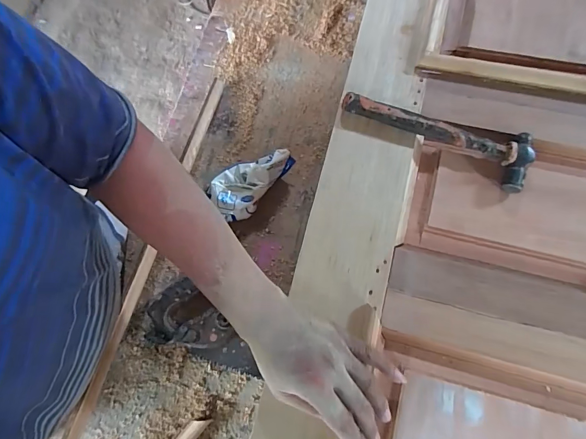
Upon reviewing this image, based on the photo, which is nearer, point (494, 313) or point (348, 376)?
point (348, 376)

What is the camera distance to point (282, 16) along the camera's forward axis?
2.291 feet

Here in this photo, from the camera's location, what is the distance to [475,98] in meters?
0.474

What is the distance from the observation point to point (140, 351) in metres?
0.533

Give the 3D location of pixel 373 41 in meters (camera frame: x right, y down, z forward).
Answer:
(0.118, -0.261, 0.524)

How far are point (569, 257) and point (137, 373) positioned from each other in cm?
59.2

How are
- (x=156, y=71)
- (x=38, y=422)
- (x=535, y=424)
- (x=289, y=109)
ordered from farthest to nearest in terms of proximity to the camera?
1. (x=156, y=71)
2. (x=289, y=109)
3. (x=535, y=424)
4. (x=38, y=422)

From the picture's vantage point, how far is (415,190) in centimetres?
46.4

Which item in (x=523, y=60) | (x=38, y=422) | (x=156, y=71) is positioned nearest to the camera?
(x=38, y=422)

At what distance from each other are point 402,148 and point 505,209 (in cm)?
14.8

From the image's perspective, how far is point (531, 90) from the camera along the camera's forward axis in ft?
1.547

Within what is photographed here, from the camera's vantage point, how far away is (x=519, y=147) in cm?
43.7

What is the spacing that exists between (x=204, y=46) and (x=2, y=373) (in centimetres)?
62.3

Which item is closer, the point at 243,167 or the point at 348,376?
the point at 348,376

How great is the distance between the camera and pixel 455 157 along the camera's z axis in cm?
47.0

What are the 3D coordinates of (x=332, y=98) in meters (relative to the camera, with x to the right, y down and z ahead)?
(0.070, -0.213, 0.629)

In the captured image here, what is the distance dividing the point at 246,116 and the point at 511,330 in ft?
1.667

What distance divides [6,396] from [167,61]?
1.853 m

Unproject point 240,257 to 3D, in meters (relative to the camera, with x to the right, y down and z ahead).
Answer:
(-0.055, 0.040, 0.377)

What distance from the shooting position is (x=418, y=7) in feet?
1.716

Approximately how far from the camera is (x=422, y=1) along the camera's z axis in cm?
52.4

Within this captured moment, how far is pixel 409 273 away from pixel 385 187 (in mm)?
111
